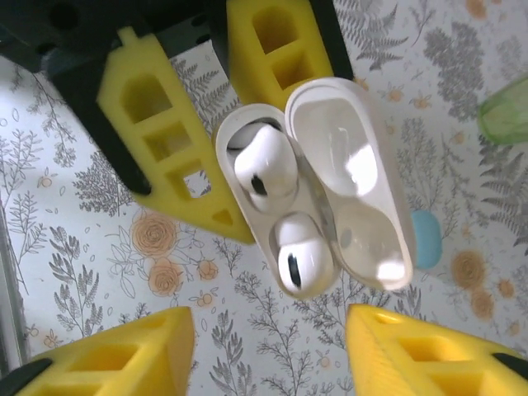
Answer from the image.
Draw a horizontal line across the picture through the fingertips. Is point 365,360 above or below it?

below

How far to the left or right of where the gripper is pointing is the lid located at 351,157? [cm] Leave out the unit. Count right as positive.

1.9

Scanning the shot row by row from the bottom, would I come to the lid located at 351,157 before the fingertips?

no

